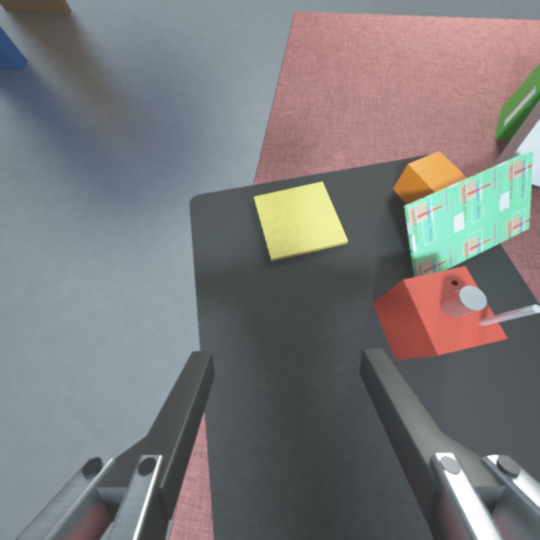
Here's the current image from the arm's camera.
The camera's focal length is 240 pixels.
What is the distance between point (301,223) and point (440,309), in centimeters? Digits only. 18
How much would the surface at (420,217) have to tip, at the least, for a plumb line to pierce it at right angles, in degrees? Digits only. 43
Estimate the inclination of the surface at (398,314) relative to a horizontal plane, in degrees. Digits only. 90
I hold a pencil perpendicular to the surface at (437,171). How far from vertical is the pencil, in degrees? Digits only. 0
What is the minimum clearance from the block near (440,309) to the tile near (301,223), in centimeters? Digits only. 8
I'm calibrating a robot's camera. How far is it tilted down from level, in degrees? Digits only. 67
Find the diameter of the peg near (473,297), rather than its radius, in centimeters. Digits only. 2
